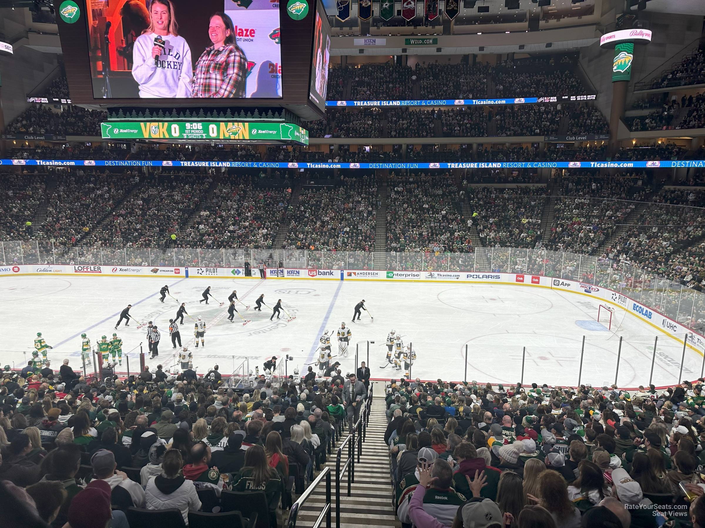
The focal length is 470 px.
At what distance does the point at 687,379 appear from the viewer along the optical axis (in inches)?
591

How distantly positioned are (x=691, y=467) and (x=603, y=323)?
19323mm

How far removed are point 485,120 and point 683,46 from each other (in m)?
14.8

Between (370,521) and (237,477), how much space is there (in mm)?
1651

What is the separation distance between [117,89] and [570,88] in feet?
117

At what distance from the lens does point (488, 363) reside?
660 inches

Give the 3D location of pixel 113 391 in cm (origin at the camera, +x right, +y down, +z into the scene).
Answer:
(-506, 271, 994)

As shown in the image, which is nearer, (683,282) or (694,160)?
(683,282)

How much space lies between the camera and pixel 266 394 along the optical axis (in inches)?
392

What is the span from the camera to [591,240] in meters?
30.0

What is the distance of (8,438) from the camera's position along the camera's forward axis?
577cm

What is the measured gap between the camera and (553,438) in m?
6.88

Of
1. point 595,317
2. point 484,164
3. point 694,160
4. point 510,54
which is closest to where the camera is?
point 595,317

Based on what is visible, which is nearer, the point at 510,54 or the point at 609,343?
the point at 609,343

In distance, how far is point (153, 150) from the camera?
139 ft

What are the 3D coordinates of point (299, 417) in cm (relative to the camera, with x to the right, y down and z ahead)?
(-83, 240, 733)

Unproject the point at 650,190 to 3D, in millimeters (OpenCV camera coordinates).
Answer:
(21141, -5241, 33312)

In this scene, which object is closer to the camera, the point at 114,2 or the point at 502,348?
the point at 114,2

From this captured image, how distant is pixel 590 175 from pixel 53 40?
151ft

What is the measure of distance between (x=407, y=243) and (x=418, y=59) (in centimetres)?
2282

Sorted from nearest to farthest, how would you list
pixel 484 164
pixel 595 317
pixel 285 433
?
pixel 285 433, pixel 595 317, pixel 484 164

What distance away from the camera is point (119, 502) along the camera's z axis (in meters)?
3.79

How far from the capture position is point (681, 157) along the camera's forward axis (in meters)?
30.5
